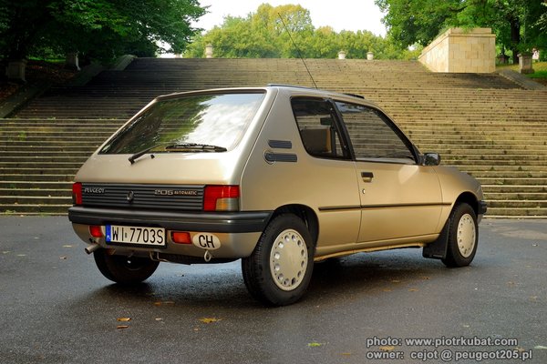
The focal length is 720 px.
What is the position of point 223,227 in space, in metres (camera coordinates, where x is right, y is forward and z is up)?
(-0.35, 5.00, -0.32)

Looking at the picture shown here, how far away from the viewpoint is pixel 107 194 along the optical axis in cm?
565

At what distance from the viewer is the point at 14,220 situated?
12.6 meters

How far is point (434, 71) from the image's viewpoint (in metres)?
41.2

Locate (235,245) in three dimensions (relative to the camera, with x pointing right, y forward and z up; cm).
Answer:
(-27, 505, -45)

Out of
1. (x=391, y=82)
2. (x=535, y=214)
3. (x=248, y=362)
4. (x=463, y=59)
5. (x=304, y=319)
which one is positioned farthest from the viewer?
(x=463, y=59)

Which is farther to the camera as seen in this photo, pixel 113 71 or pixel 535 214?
pixel 113 71

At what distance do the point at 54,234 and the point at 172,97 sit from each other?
201 inches

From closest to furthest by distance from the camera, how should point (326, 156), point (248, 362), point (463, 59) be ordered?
1. point (248, 362)
2. point (326, 156)
3. point (463, 59)

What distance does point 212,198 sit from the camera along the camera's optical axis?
5094 millimetres

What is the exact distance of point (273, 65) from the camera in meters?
37.7

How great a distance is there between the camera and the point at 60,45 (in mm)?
32781

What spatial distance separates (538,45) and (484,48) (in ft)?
24.7

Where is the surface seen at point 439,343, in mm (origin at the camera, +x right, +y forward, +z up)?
(1011, 4367, -983)

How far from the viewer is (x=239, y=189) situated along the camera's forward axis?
508cm

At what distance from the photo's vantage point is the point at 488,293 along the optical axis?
6105mm

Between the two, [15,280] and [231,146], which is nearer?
[231,146]

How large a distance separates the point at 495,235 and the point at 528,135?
1106 centimetres

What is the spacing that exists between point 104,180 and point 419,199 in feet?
9.85

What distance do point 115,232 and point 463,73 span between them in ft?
114

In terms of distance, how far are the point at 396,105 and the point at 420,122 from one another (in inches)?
155

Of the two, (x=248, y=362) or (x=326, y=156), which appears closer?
(x=248, y=362)

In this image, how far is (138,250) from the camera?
5.48 meters
